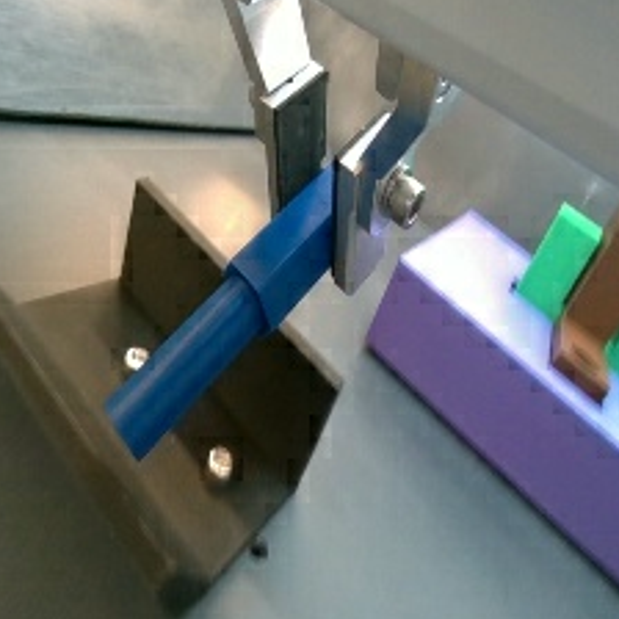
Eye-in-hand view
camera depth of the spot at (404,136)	110 mm
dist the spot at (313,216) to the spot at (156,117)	300 mm
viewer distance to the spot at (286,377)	171 mm
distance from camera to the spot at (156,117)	379 mm
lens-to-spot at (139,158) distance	331 mm
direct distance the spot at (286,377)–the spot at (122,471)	64 mm
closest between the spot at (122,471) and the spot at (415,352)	The spot at (122,471)
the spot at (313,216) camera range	133 mm
